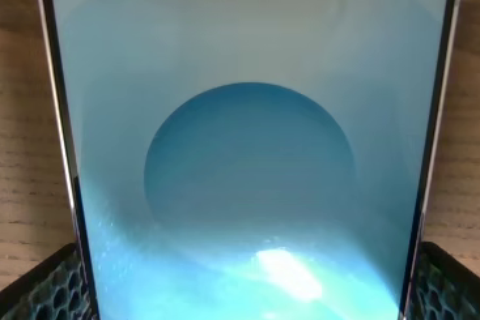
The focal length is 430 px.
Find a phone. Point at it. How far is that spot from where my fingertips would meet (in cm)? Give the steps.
Where the fingertips would meet: at (236, 270), depth: about 9.5 cm
Phone: at (251, 34), depth: about 7.5 cm
Ahead = object depth - fingertip depth = 7.5 - 9.5 = -2.0 cm
Right of the fingertips: about 0.3 cm
Down from the fingertips: about -4.9 cm
Distance = sqrt(ahead^2 + right^2 + down^2) = sqrt((-2.0)^2 + 0.3^2 + (-4.9)^2) = 5.3 cm
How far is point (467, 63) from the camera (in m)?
0.084
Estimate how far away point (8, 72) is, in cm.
8.1
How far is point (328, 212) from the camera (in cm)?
8.7
